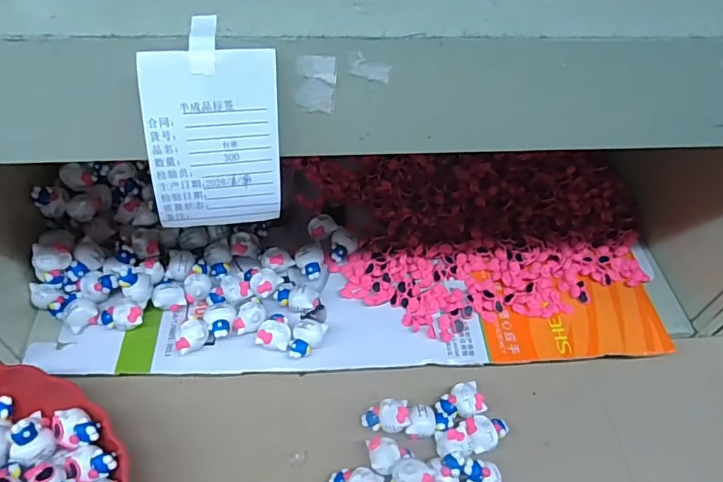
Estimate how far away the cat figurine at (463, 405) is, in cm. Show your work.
Edges: (434, 417), (483, 395)
Real size ≈ 4.0 cm
Size in pixels = √((483 − 434)² + (417 − 395)²) = 54 px
Focal length ≈ 510 px
Depth = focal length × real size / size in pixels = 510 × 4.0 / 54 = 37.8 cm
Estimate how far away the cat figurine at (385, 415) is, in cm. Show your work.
Edges: (361, 416), (409, 416)
Real size ≈ 3.5 cm
Size in pixels = 409 − 361 = 48 px
Depth = focal length × real size / size in pixels = 510 × 3.5 / 48 = 37.2 cm
